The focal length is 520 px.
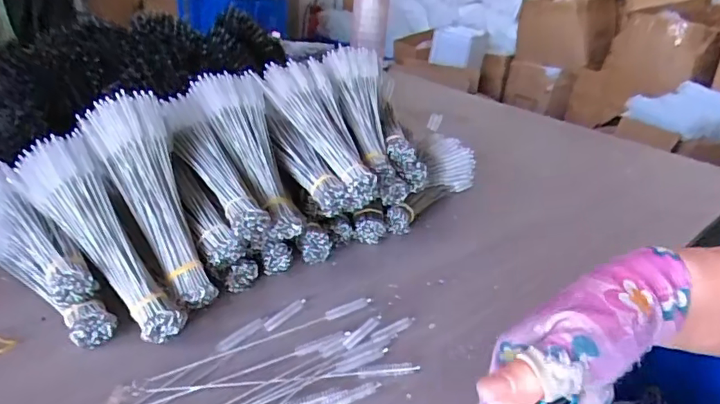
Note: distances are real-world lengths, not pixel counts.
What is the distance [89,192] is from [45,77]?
1.156 ft

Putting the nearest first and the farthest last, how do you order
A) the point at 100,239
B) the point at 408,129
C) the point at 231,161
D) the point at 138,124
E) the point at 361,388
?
1. the point at 361,388
2. the point at 100,239
3. the point at 138,124
4. the point at 231,161
5. the point at 408,129

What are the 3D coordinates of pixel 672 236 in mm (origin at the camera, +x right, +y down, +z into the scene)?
(492, 54, 823)

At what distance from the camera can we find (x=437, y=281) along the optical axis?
0.599 metres

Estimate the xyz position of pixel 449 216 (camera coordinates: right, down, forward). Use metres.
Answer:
(0.132, 0.022, 0.770)

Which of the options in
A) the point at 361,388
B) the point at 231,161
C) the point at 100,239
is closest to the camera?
the point at 361,388

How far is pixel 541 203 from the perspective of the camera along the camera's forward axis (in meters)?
0.894

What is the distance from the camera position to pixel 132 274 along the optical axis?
0.471 meters

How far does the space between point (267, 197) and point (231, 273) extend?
0.094 meters

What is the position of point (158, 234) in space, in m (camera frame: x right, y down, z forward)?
(-0.197, 0.032, 0.513)

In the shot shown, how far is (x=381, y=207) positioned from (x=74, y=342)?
37.8 centimetres

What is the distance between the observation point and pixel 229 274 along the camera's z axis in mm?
536

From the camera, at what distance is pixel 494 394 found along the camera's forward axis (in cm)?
25.0

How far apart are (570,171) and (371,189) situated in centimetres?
60.3

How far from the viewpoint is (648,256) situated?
0.973 feet

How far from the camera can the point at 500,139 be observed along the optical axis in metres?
1.179

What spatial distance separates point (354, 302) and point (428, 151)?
32.0 centimetres

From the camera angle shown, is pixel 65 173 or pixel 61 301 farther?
pixel 65 173

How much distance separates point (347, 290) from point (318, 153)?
0.180m

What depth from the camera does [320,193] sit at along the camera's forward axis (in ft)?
1.997

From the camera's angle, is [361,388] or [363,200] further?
[363,200]

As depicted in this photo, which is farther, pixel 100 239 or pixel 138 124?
pixel 138 124

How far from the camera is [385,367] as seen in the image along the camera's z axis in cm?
46.3
